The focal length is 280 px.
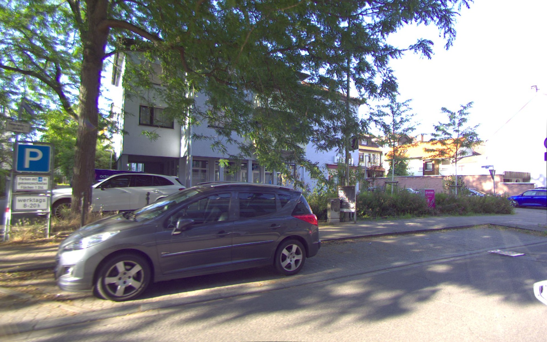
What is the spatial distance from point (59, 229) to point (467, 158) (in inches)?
1508

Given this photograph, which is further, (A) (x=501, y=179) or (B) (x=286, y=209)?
(A) (x=501, y=179)

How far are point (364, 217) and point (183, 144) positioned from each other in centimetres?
1271

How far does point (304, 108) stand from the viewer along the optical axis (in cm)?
600

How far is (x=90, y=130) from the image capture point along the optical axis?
316 inches

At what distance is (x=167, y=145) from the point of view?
19.1 metres

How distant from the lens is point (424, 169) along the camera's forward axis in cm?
3728

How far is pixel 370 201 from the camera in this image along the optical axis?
11703 mm

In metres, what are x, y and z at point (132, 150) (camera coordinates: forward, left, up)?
(17.94, 9.18, 1.42)

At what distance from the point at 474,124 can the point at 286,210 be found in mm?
17325

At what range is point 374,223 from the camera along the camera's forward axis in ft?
32.3

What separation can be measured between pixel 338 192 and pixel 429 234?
3.06 m

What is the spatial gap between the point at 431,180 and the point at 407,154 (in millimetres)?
9379

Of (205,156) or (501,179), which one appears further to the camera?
(501,179)

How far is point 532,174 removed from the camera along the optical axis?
27.6 meters

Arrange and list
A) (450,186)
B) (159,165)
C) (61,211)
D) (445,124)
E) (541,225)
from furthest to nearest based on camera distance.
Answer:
(159,165), (450,186), (445,124), (541,225), (61,211)

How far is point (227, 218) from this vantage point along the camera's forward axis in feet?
14.3

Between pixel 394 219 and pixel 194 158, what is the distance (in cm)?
1412

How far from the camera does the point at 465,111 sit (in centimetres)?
1682

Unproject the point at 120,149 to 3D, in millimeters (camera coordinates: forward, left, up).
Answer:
(17604, 9708, 1429)

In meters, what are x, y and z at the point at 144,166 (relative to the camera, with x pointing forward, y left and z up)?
(25.78, 12.01, 0.58)

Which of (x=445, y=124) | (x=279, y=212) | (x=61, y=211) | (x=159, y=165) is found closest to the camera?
(x=279, y=212)

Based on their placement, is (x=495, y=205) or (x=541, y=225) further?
(x=495, y=205)
